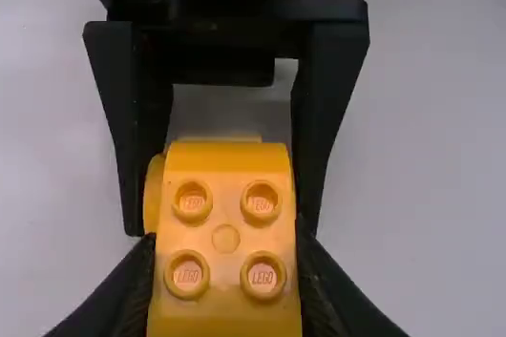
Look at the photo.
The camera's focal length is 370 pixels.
Prompt: How far from the tips of my gripper is the yellow lego block at x=227, y=303?
Response: 0.7 inches.

